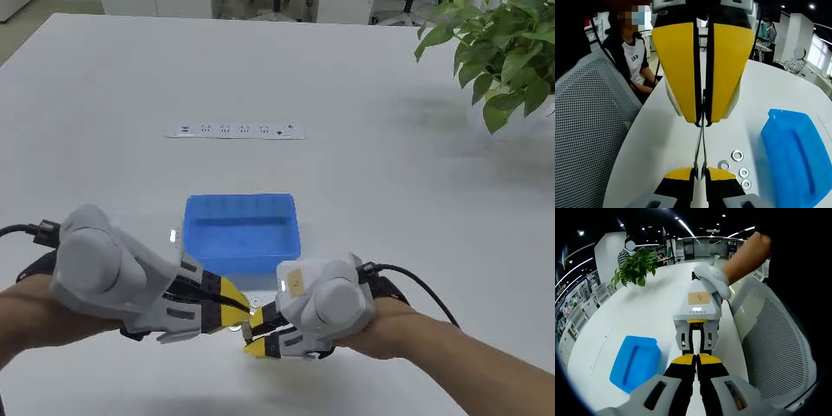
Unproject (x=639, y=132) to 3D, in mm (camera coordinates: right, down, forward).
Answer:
(-94, 48, 178)

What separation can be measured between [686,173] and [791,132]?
23.8 centimetres

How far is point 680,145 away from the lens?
0.164m

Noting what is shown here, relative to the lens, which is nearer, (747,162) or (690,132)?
(747,162)

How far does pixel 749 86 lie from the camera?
1.049 ft

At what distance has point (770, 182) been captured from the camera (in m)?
0.108

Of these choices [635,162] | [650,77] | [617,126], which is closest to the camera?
[635,162]

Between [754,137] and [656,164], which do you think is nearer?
[656,164]

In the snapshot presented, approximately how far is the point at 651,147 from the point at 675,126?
5.5 centimetres

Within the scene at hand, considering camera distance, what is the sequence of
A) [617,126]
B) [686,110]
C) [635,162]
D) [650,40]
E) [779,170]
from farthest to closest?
[650,40], [617,126], [635,162], [779,170], [686,110]

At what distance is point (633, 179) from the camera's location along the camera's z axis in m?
0.115

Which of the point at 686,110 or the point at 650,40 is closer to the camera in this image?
the point at 686,110

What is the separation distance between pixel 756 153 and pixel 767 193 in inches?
2.79

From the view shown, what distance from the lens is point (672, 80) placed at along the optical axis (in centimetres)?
4.8

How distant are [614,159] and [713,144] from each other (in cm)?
18.6

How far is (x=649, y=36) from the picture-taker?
9.792ft

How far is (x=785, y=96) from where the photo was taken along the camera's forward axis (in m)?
0.297

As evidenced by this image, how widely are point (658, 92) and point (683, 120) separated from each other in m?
0.112

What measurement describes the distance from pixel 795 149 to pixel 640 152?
281mm

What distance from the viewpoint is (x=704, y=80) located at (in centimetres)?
32.9

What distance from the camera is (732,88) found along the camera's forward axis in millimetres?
47

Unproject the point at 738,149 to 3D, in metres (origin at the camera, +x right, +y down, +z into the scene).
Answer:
(0.070, 0.070, 0.158)

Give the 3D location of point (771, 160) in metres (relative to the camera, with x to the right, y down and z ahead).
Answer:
(0.120, 0.084, 0.128)
